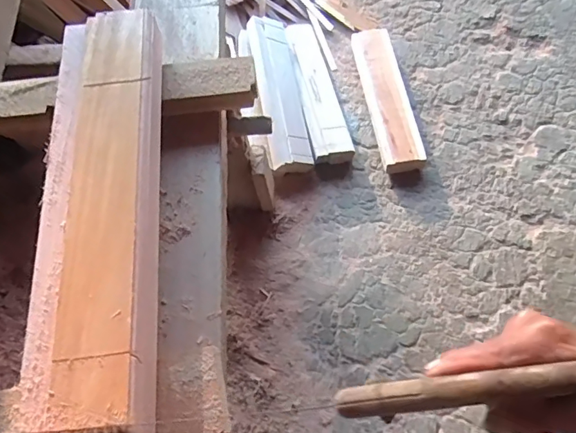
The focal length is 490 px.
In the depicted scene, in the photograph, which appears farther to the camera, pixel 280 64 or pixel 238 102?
pixel 280 64

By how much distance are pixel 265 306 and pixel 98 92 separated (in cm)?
77.8

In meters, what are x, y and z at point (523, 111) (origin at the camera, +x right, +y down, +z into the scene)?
(0.685, -0.306, 1.404)

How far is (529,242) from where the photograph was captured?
4.068 ft

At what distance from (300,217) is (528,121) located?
0.72m

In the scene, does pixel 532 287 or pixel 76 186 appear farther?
pixel 532 287

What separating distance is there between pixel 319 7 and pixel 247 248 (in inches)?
34.19

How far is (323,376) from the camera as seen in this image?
115.8 cm

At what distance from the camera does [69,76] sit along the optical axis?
1.861 feet

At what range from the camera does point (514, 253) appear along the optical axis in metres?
1.23

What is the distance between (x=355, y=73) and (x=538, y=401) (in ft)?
4.36

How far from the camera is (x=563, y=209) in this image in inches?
49.85

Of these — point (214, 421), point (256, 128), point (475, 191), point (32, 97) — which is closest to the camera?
point (214, 421)

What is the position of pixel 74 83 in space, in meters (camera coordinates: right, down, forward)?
(-0.245, -0.152, 0.559)

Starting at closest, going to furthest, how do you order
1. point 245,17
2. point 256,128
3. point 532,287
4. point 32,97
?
point 32,97 < point 256,128 < point 532,287 < point 245,17

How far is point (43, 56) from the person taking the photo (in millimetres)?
865

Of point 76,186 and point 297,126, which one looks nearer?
point 76,186

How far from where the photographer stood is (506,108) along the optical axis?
141.0cm

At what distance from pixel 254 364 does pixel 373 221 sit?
18.77 inches

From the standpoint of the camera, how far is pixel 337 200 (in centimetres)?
134.8

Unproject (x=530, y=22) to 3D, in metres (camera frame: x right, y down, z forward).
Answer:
(0.785, -0.628, 1.552)

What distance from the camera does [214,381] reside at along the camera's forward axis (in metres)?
0.48

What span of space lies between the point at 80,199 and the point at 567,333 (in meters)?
0.45
